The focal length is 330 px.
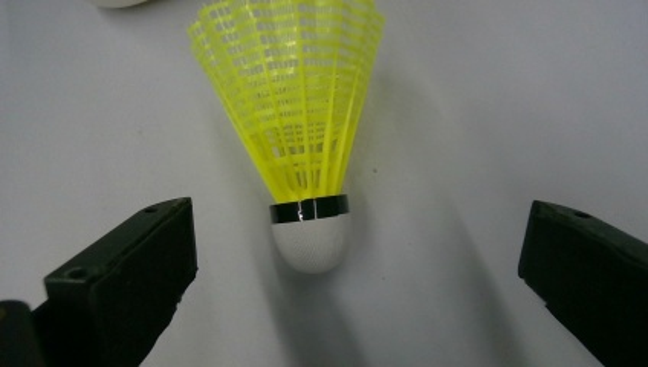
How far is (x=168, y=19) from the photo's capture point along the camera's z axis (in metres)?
0.168

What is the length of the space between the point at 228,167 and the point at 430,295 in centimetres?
9.2

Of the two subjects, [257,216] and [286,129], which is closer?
[286,129]

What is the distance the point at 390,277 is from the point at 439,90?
79 mm

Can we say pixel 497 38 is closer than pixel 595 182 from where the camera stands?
No

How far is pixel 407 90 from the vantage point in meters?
0.140

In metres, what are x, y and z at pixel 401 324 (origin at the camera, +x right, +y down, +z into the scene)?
(0.026, 0.048, 0.112)

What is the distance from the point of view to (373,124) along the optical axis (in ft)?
0.449

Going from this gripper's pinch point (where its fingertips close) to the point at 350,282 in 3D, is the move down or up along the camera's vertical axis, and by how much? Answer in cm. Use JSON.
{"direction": "down", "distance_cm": 2.9}

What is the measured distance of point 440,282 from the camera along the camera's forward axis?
0.378ft

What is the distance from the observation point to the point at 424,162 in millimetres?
129

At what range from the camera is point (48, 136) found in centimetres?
15.4

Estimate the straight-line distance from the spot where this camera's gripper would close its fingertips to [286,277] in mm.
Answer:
37

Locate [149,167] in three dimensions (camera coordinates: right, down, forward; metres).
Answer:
(-0.075, -0.007, 0.143)

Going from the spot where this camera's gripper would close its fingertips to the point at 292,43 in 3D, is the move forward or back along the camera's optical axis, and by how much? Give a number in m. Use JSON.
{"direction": "back", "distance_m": 0.021}

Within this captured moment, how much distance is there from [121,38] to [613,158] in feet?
0.735

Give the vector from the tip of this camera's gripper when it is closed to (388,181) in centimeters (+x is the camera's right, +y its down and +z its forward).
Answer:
(1.6, -0.7, 1.6)

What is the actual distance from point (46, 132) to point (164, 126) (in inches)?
2.34

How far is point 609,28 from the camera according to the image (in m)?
0.138

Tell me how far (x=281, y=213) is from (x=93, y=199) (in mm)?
94

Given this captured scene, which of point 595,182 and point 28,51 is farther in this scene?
point 28,51

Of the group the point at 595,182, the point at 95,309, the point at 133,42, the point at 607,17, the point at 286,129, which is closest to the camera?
the point at 95,309

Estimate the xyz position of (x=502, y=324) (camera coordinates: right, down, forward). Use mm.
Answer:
(59, 47, 109)

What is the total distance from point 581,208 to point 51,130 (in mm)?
226

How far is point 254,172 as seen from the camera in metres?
0.136

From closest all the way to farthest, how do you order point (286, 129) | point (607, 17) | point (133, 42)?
1. point (286, 129)
2. point (607, 17)
3. point (133, 42)

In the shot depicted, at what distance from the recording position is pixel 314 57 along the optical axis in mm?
93
